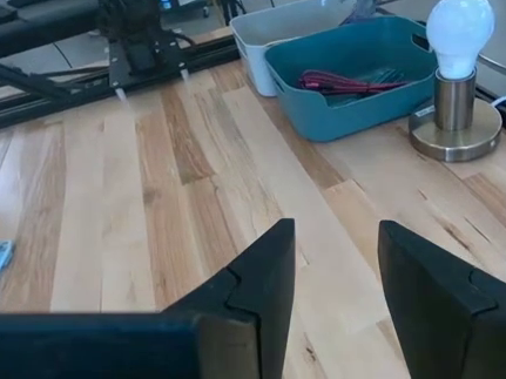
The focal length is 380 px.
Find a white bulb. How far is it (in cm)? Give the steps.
Position in the image: (460, 19)
Opposite edges: (427, 19), (483, 47)
Size in pixels = √((483 − 427)² + (47 − 19)²) = 63 px
Real size ≈ 5.6 cm
Depth = focal length × real size / size in pixels = 380 × 5.6 / 63 = 33.8 cm
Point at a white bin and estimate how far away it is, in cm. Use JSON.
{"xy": [265, 27], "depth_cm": 61.0}
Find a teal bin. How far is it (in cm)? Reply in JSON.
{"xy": [366, 49], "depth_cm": 53.5}
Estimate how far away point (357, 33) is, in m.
0.52
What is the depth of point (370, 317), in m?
0.28
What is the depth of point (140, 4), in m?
0.56
